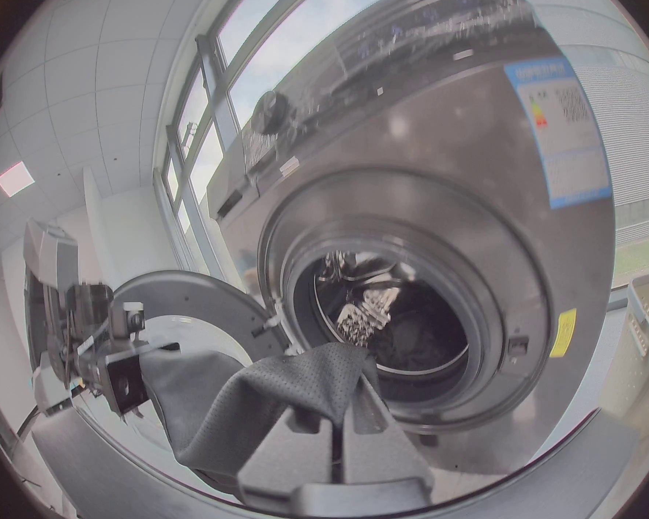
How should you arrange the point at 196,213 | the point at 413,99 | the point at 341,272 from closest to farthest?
the point at 413,99, the point at 341,272, the point at 196,213

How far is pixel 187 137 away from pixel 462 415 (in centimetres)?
293.9

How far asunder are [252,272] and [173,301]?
0.166 meters

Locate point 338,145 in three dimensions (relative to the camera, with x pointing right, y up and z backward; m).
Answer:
(0.013, 0.113, -0.170)

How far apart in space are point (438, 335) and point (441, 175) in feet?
1.293

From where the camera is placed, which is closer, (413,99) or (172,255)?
(413,99)

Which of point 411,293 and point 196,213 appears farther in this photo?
point 196,213

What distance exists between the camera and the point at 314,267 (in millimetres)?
324

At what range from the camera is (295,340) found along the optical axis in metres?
0.389

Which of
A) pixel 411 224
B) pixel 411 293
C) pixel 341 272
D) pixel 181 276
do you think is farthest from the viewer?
pixel 341 272

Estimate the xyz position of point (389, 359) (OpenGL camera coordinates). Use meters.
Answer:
(0.156, -0.247, -0.418)

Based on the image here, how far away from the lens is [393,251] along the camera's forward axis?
18.4 cm

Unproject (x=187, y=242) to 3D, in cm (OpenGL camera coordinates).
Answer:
(-254.6, 31.0, -308.3)

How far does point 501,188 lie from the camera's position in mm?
104

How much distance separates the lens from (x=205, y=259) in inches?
94.32

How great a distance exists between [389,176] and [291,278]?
8.50 inches

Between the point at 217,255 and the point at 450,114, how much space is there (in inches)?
106.36

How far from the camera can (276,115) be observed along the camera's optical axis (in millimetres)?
185

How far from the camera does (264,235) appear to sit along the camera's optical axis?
0.306 metres

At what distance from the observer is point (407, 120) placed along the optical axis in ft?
0.411

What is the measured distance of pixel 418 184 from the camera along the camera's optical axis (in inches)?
5.84

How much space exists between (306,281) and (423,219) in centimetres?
23.7

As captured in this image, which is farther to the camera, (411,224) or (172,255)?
(172,255)
